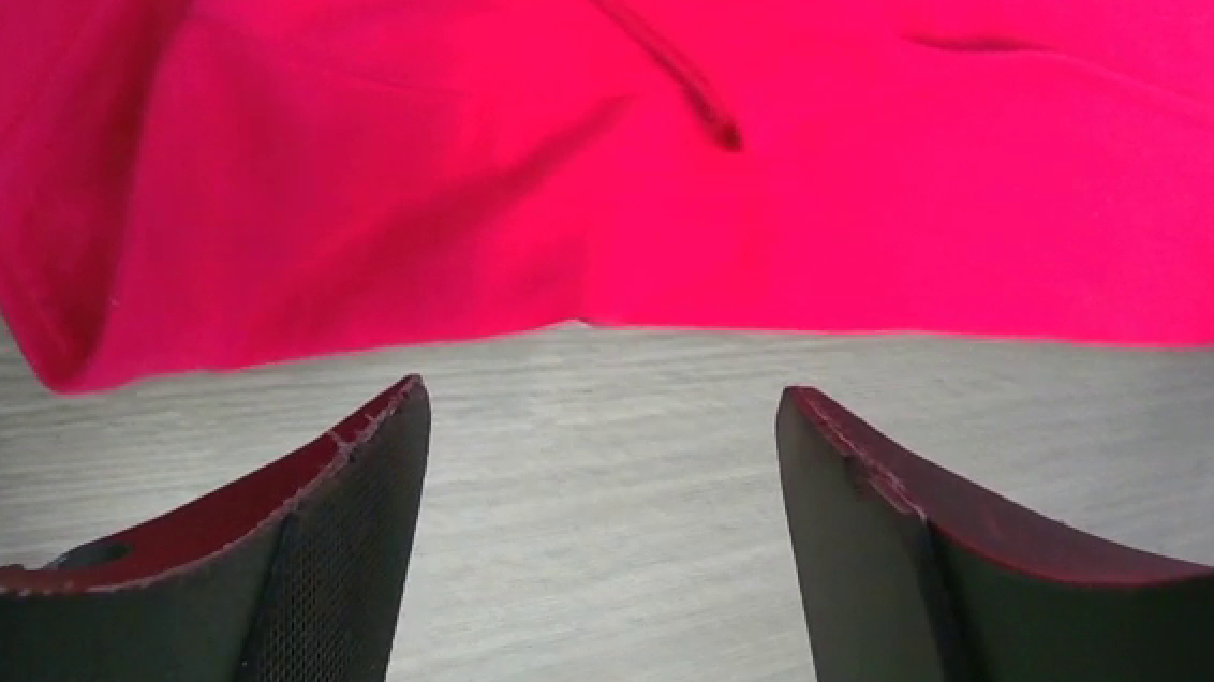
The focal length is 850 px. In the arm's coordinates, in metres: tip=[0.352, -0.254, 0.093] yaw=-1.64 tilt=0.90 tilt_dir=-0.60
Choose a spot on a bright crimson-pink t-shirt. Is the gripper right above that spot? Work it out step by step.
Bright crimson-pink t-shirt: at (333, 65)
Going straight down, the gripper lands at: (449, 338)
Gap right in the picture ≈ -0.028 m
Gap up in the picture ≈ 0.064 m
Picture right, in the arm's axes = (cos(yaw), sin(yaw)) = (cos(-1.64), sin(-1.64)) = (-0.069, -0.998)
Picture up, in the arm's axes = (-sin(yaw), cos(yaw)) = (0.998, -0.069)
Move = gap right · picture right + gap up · picture up = -0.028 · (-0.069, -0.998) + 0.064 · (0.998, -0.069) = (0.066, 0.024) m
Goal = tip + move = (0.352, -0.254) + (0.066, 0.024) = (0.418, -0.230) m
Distance to move = √(0.066² + 0.024²) = 0.070 m
Lined up (within 0.02 m)? 0.070 ≥ 0.02, so no
